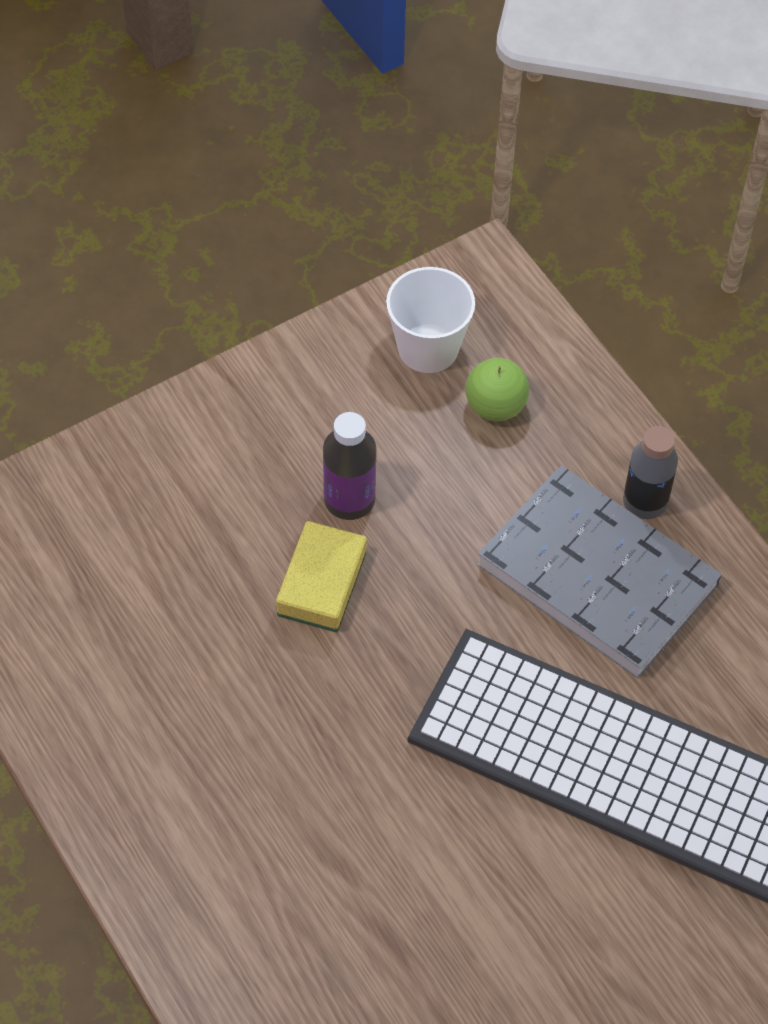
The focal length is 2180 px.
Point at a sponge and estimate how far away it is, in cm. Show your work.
Position in the image: (321, 576)
Opposite edges: (304, 623), (338, 529)
Size in pixels = √((338 - 304)² + (623 - 529)²) = 100 px
Physical size ≈ 10.1 cm
Depth = focal length × physical size / size in pixels = 2180 × 10.1 / 100 = 220.2 cm
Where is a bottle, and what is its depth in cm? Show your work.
Position in the image: (349, 468)
Opposite edges: (323, 466), (375, 466)
Size in pixels = 375 - 323 = 52 px
Physical size ≈ 5.1 cm
Depth = focal length × physical size / size in pixels = 2180 × 5.1 / 52 = 213.8 cm
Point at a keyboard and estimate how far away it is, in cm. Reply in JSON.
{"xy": [602, 760], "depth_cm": 203.5}
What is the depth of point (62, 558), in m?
2.16
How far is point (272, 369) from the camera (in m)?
2.28
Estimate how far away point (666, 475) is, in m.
2.13
